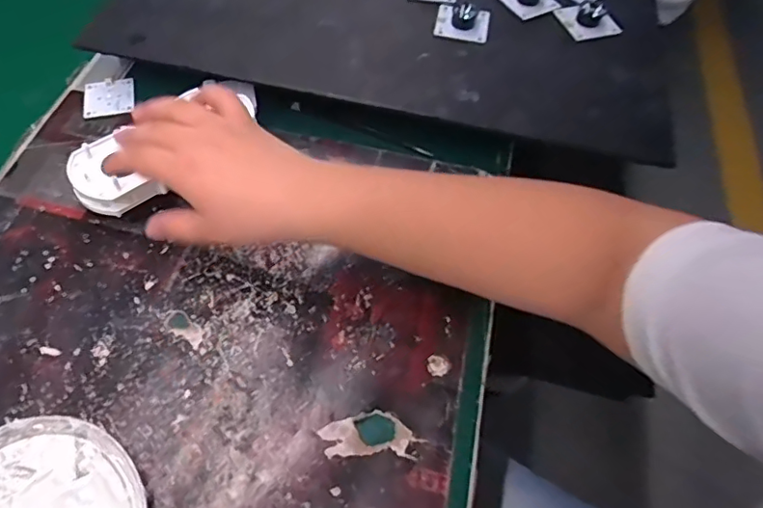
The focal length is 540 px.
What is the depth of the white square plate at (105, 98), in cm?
47.9
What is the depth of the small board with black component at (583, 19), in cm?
47.3
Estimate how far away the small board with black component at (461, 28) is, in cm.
47.7
